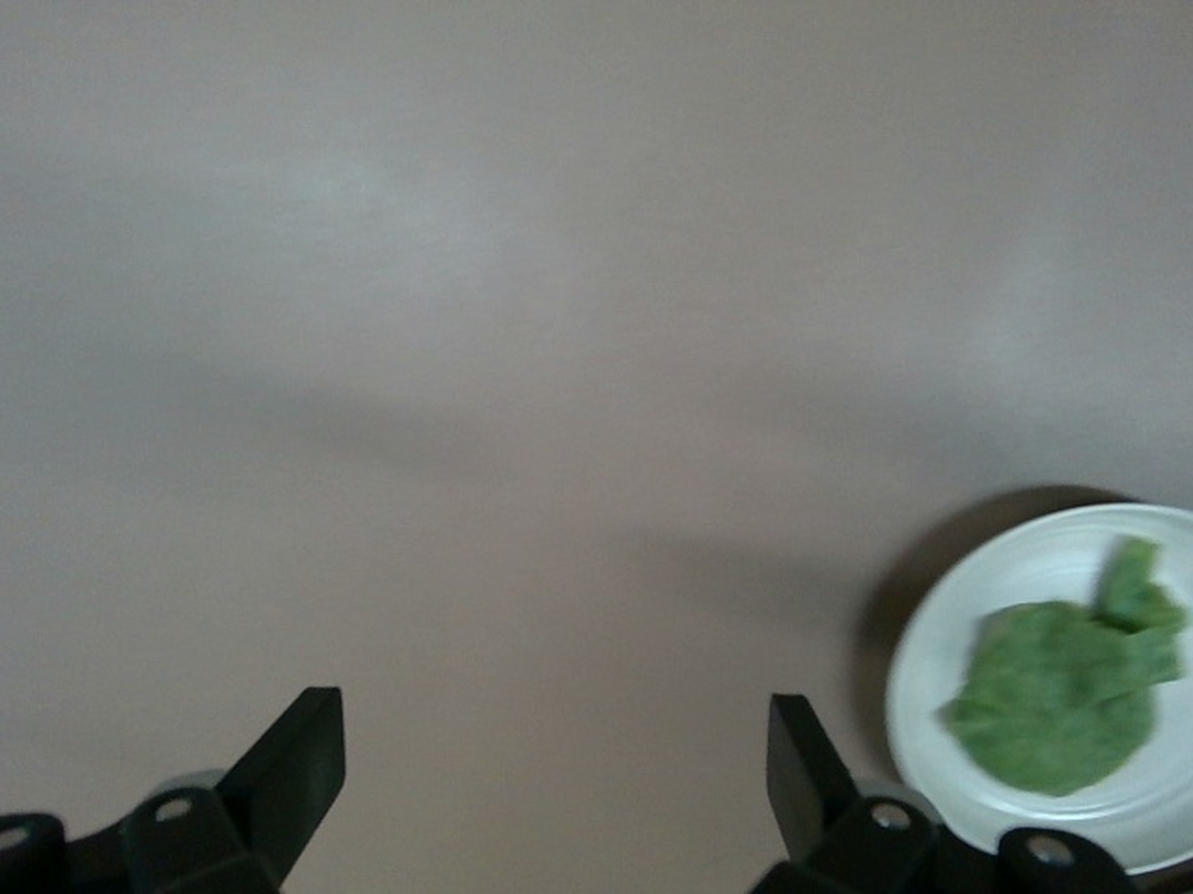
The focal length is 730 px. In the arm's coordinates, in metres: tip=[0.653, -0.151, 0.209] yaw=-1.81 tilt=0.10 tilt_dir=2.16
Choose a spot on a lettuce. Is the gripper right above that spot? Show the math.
Lettuce: pixel (1063, 691)
Going straight down, the gripper lands at: (611, 508)
Gap right in the picture ~ 0.226 m
Gap up in the picture ~ -0.091 m
Picture right, in the arm's axes = (cos(yaw), sin(yaw)) = (cos(-1.81), sin(-1.81)) = (-0.237, -0.972)
Picture up, in the arm's axes = (-sin(yaw), cos(yaw)) = (0.972, -0.237)
Move = gap right * picture right + gap up * picture up = 0.226 * (-0.237, -0.972) + (-0.091) * (0.972, -0.237) = (-0.142, -0.198) m
Goal = tip + move = (0.653, -0.151) + (-0.142, -0.198) = (0.511, -0.349) m
Distance to move = sqrt((-0.142)**2 + (-0.198)**2) = 0.244 m
Lined up (within 0.02 m)? 0.244 >= 0.02, so no
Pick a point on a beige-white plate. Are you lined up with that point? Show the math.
Beige-white plate: pixel (942, 652)
Going straight down, the gripper lands at: (611, 508)
Gap right in the picture ~ 0.167 m
Gap up in the picture ~ -0.073 m
Picture right, in the arm's axes = (cos(yaw), sin(yaw)) = (cos(-1.81), sin(-1.81)) = (-0.237, -0.972)
Picture up, in the arm's axes = (-sin(yaw), cos(yaw)) = (0.972, -0.237)
Move = gap right * picture right + gap up * picture up = 0.167 * (-0.237, -0.972) + (-0.073) * (0.972, -0.237) = (-0.111, -0.145) m
Goal = tip + move = (0.653, -0.151) + (-0.111, -0.145) = (0.542, -0.296) m
Distance to move = sqrt((-0.111)**2 + (-0.145)**2) = 0.183 m
Lined up (within 0.02 m)? 0.183 >= 0.02, so no
